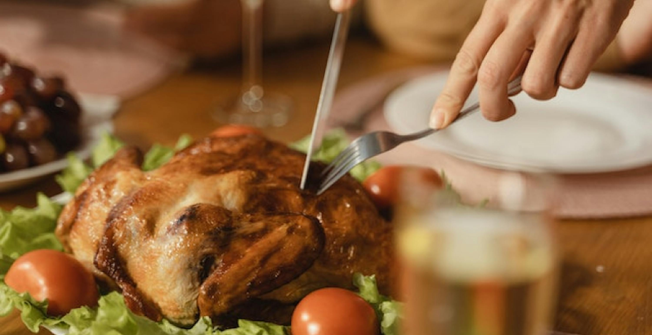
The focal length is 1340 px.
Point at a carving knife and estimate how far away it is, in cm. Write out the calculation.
Pixel: (326, 89)
Edge pixels: (303, 189), (346, 11)
Apparent span = sqrt((346 - 303)^2 + (189 - 11)^2) = 183 px
Real span: about 12.0 cm
Depth = focal length * real span / apparent span = 1340 * 12.0 / 183 = 87.9 cm
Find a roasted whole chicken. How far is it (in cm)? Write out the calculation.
Pixel: (223, 231)
Edge pixels: (59, 226), (390, 239)
Apparent span = sqrt((390 - 59)^2 + (239 - 226)^2) = 331 px
Real span: about 20.4 cm
Depth = focal length * real span / apparent span = 1340 * 20.4 / 331 = 82.6 cm
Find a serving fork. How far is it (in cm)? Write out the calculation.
Pixel: (383, 144)
Edge pixels: (321, 174), (520, 83)
Apparent span = sqrt((520 - 321)^2 + (174 - 83)^2) = 219 px
Real span: about 13.8 cm
Depth = focal length * real span / apparent span = 1340 * 13.8 / 219 = 84.4 cm
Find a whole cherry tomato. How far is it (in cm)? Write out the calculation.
Pixel: (53, 280)
Edge pixels: (11, 266), (98, 296)
Apparent span = sqrt((98 - 11)^2 + (296 - 266)^2) = 92 px
Real span: about 5.7 cm
Depth = focal length * real span / apparent span = 1340 * 5.7 / 92 = 83.0 cm
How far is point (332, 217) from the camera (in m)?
0.843
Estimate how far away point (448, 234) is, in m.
0.626
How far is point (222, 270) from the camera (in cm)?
79.5
